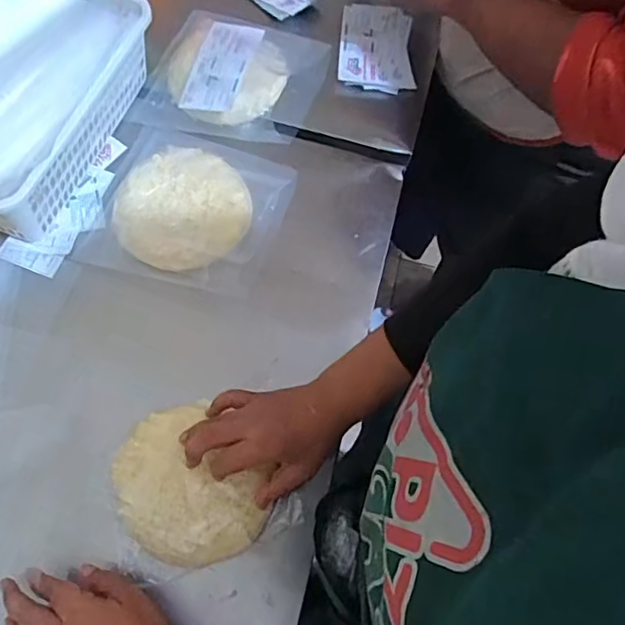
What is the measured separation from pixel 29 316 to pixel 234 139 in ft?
1.016

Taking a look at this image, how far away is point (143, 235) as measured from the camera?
22.75 inches

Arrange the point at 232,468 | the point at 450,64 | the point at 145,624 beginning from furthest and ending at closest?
the point at 450,64 → the point at 232,468 → the point at 145,624

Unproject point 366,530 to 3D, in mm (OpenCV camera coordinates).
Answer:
(31, 127, 320)

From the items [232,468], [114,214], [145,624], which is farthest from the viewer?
[114,214]

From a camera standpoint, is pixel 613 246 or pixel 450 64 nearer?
pixel 613 246

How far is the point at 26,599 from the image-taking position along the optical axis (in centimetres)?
40.3

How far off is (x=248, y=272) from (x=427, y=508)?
37.3 cm

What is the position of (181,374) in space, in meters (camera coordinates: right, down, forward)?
(-0.135, 0.064, 0.554)

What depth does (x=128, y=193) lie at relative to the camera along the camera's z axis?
600 mm

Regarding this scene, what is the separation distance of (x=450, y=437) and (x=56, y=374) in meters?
0.417

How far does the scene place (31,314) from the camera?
55.1cm

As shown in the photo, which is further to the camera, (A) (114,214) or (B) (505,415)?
(A) (114,214)

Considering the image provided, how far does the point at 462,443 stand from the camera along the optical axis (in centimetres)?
24.5

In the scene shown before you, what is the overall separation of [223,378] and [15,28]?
1.609ft

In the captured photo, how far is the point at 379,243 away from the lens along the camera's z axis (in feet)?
2.071

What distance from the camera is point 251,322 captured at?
56.6 centimetres

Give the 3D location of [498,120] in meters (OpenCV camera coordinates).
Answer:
(0.234, -0.245, 0.733)

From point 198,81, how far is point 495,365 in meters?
0.547

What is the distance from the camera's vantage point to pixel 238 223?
59.9 cm

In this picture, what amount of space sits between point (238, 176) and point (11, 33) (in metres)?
0.328

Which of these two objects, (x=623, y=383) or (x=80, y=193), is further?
(x=80, y=193)

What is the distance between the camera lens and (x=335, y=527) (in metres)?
0.425
